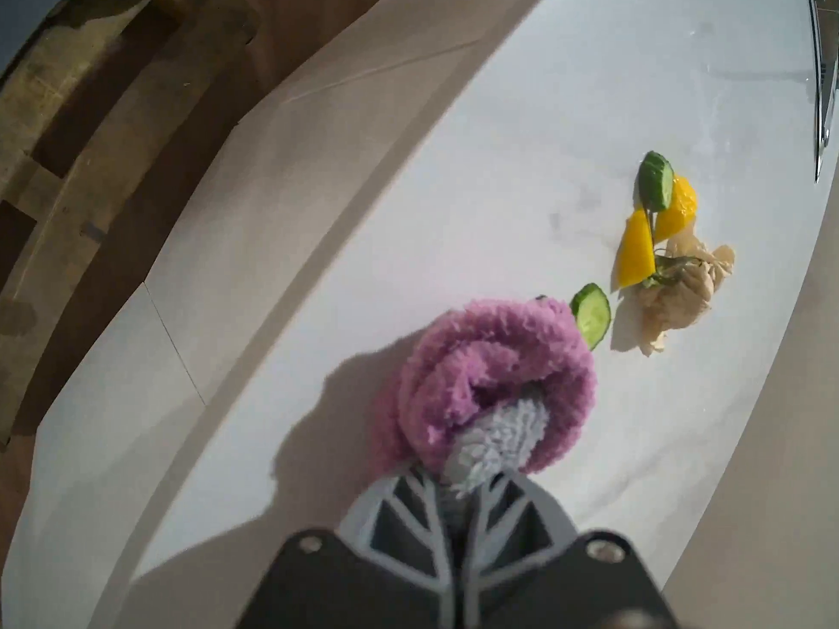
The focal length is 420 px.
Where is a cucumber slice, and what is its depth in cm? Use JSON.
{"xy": [591, 307], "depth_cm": 18.0}
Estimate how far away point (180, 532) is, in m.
0.09
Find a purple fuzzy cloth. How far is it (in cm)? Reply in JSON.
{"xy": [472, 360], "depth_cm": 10.0}
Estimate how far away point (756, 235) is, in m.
0.37
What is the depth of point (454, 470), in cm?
9.5
